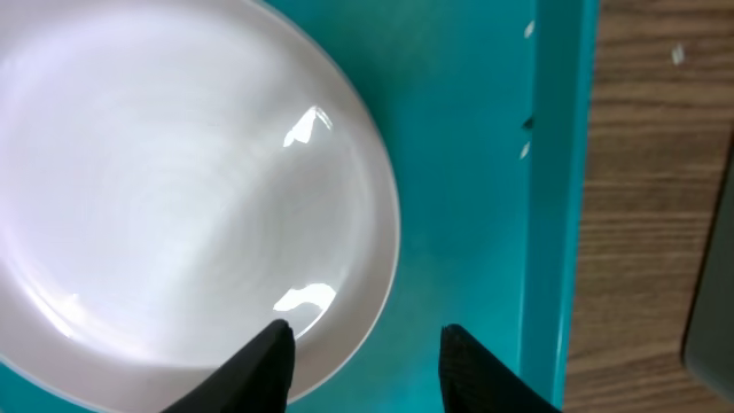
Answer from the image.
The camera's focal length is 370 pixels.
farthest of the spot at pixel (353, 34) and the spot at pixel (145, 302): the spot at pixel (145, 302)
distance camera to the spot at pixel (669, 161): 16.3 cm
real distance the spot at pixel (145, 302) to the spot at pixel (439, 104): 16.0 cm
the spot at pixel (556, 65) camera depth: 14.3 cm
